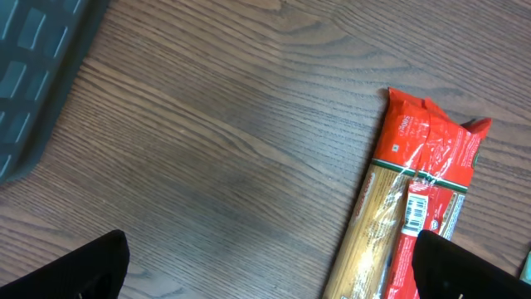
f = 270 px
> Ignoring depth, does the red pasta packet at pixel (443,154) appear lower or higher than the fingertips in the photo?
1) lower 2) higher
2
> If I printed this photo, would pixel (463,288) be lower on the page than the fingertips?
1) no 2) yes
2
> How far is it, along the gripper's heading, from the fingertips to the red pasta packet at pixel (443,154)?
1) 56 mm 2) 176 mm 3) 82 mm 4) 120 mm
4
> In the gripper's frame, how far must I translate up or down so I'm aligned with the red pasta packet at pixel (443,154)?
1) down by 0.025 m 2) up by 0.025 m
1
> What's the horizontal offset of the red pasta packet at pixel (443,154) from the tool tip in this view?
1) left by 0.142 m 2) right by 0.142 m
2
